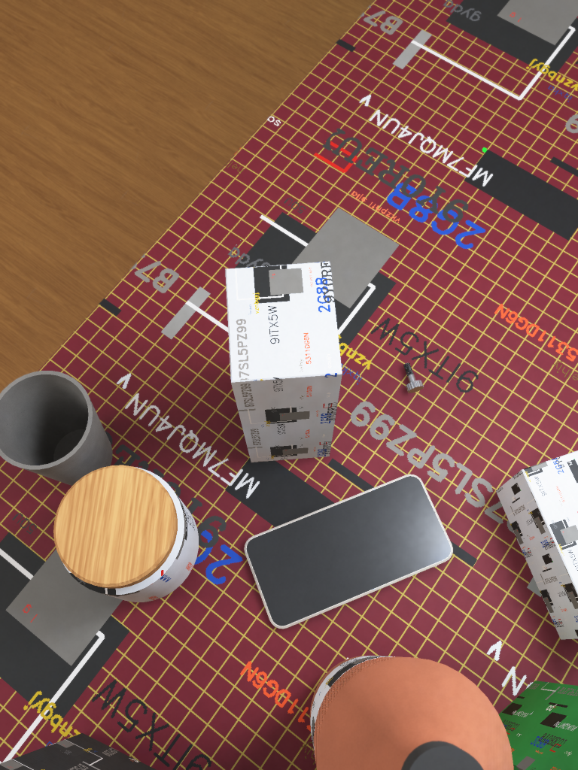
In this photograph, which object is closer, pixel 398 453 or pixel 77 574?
pixel 77 574

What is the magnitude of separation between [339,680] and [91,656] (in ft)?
0.826

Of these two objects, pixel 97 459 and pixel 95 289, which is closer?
pixel 97 459

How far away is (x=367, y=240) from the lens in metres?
0.688

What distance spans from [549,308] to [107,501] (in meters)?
0.420

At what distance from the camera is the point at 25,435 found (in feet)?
1.864

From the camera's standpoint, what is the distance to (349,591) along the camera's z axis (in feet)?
1.874

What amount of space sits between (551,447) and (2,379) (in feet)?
4.460

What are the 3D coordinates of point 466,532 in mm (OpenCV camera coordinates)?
(144, 119, 594)

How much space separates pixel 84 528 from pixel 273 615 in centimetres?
16.6

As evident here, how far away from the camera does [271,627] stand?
571 mm

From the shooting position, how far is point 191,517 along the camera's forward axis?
0.573 meters

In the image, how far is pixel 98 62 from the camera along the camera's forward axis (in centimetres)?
197.1

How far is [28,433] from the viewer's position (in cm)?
57.1

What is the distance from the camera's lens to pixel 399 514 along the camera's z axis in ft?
1.939

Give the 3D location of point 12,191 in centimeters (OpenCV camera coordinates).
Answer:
(-69.1, -48.4, 183.3)

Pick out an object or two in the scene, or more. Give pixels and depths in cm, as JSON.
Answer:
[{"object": "box", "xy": [284, 358], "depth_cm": 43.7}, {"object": "bolt", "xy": [413, 382], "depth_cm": 62.4}]

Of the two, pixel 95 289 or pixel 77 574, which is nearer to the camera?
pixel 77 574
